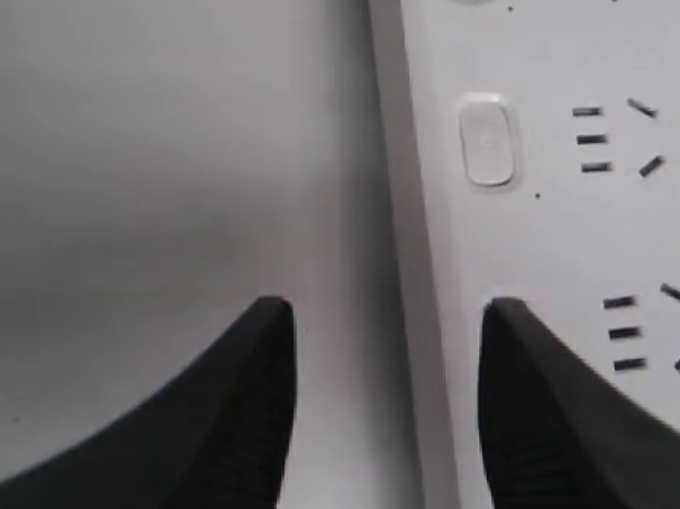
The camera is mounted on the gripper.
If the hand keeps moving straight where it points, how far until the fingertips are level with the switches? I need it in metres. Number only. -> 0.052
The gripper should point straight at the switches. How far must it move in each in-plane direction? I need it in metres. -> right 0.022 / up 0.026
